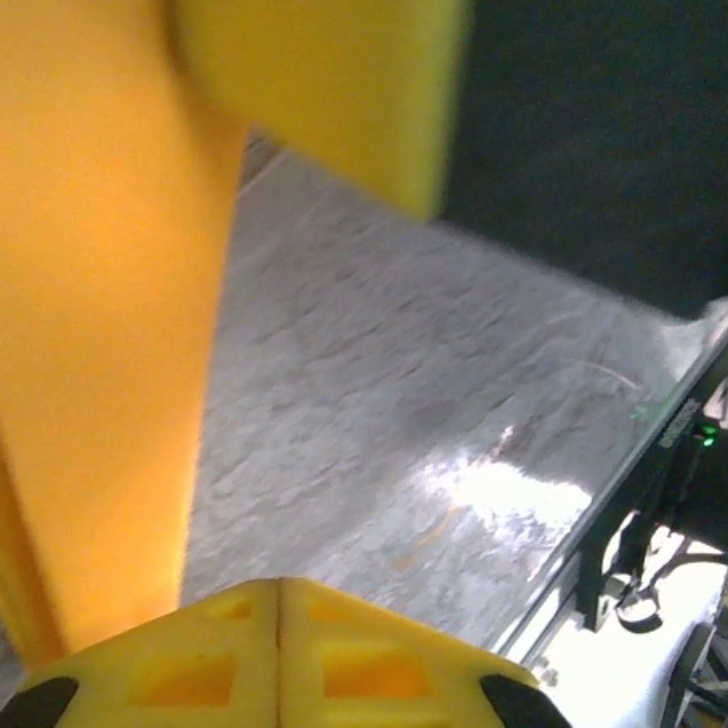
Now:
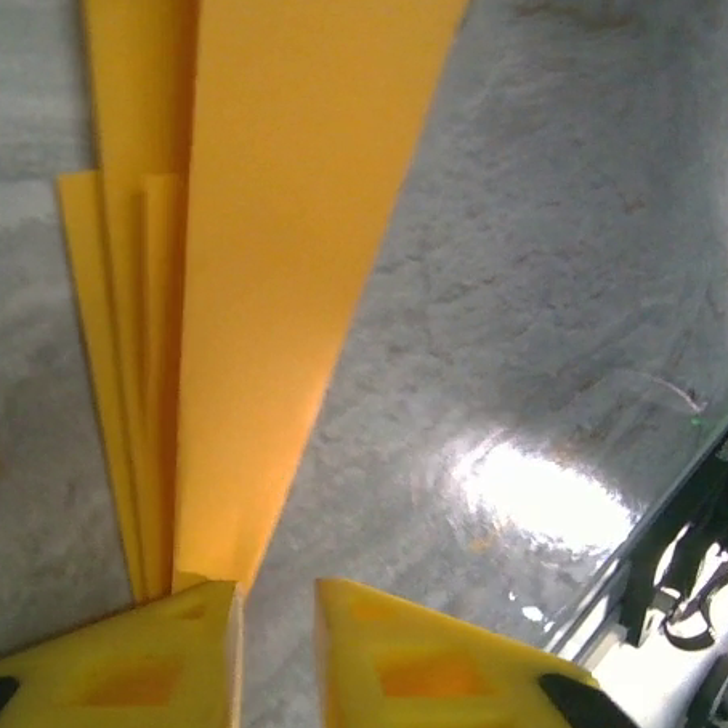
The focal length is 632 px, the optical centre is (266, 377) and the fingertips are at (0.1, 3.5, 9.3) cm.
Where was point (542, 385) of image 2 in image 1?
[448, 412]
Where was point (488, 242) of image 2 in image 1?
[365, 297]
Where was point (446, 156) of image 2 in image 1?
[306, 232]
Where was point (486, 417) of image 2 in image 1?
[390, 450]
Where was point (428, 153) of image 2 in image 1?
[288, 233]
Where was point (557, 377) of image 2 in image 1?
[463, 402]
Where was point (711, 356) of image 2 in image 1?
[637, 354]
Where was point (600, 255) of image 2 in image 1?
[493, 287]
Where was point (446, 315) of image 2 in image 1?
[329, 368]
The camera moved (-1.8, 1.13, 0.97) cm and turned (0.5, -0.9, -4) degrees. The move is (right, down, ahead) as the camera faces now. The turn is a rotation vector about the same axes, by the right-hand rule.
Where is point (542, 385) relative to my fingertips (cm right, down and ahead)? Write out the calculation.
In image 1: (448, 412)
Lens distortion: small
Corrected for the turn = (448, 412) rotated by (-0.5, 0.9, 4) degrees = (456, 431)
Parallax in x = 456 − 542 = -86 px
Pixels from centre = 456 − 266 = 190 px
Depth = (focal length × move right − pixels from centre × move ahead) / parallax = (632 × (-1.8) − 190 × 0.97) / (-86) = (-1137.6 − 184.3) / (-86) = -1321.9 / (-86) = 15.4 cm
Right of the camera = (x − centre x) × depth / focal length = (542 − 266) × 15.4 / 632 = 6.7 cm
Down from the camera = (y − centre y) × depth / focal length = (385 − 377) × 15.4 / 632 = 0.2 cm
From the fingertips = (right, down, depth) − fingertips = (6.7, 0.2, 15.4) − (0.1, 3.5, 9.3) = (6.6, -3.3, 6.1) cm
Between the fingers? no
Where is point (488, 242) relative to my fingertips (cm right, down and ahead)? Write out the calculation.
In image 1: (365, 297)
Lens distortion: small
Corrected for the turn = (365, 297) rotated by (-0.5, 0.9, 4) degrees = (380, 310)
Parallax in x = 380 − 488 = -108 px
Pixels from centre = 380 − 266 = 114 px
Depth = (focal length × move right − pixels from centre × move ahead) / parallax = (632 × (-1.8) − 114 × 0.97) / (-108) = (-1137.6 − 110.58) / (-108) = -1248.18 / (-108) = 11.6 cm
Right of the camera = (x − centre x) × depth / focal length = (488 − 266) × 11.6 / 632 = 4.1 cm
Down from the camera = (y − centre y) × depth / focal length = (242 − 377) × 11.6 / 632 = -2.5 cm
From the fingertips = (right, down, depth) − fingertips = (4.1, -2.5, 11.6) − (0.1, 3.5, 9.3) = (4.0, -6.0, 2.3) cm
Between the fingers? no
